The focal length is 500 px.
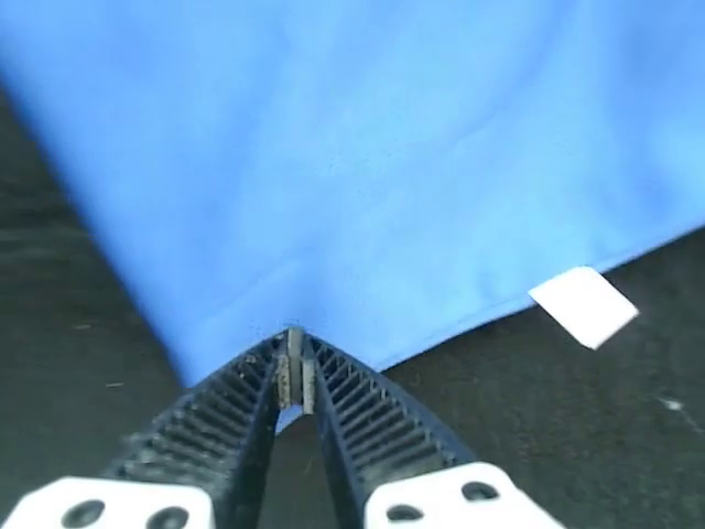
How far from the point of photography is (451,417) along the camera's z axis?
0.147 meters

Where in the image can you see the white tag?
[584,306]

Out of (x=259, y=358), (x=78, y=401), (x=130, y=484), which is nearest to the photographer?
(x=130, y=484)

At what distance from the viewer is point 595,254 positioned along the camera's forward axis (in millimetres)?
133

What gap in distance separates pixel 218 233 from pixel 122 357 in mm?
53

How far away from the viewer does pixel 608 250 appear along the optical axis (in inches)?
5.22

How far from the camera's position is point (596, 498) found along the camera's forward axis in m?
0.146

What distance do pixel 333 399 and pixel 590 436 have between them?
0.287ft

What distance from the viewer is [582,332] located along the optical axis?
139mm

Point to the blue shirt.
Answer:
(364,165)

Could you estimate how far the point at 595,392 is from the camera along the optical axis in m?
0.142

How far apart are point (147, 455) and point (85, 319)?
89mm

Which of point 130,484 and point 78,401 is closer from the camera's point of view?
point 130,484

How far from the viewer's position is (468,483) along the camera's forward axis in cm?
7.6

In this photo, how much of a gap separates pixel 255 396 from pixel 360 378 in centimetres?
2.2

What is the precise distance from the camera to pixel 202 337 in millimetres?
141

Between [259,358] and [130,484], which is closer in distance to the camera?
[130,484]

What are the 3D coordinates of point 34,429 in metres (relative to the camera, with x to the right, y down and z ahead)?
(-0.100, 0.056, 0.164)

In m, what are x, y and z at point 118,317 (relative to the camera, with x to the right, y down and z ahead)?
(-0.068, 0.018, 0.154)
